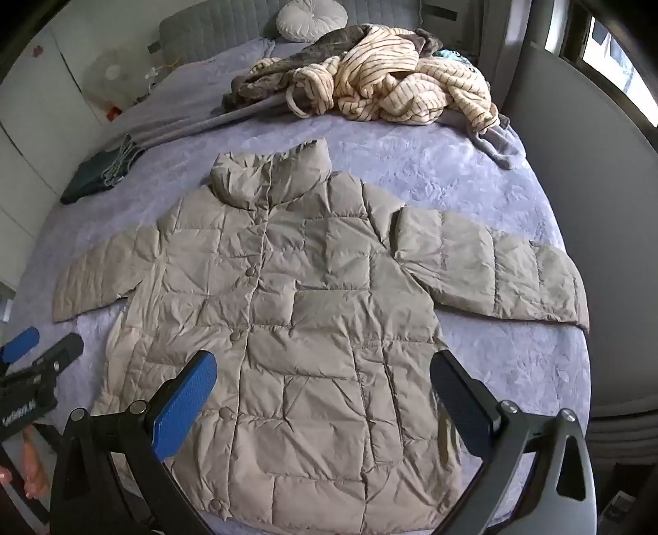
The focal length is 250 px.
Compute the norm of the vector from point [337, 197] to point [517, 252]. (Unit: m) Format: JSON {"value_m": 0.321}
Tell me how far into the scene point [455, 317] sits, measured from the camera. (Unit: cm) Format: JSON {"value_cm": 30.7}
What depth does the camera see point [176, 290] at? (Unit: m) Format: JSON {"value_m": 0.335}
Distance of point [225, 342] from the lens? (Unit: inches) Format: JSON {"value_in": 11.1}
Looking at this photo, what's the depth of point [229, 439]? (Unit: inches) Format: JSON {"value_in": 8.5}
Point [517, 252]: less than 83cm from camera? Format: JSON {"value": true}
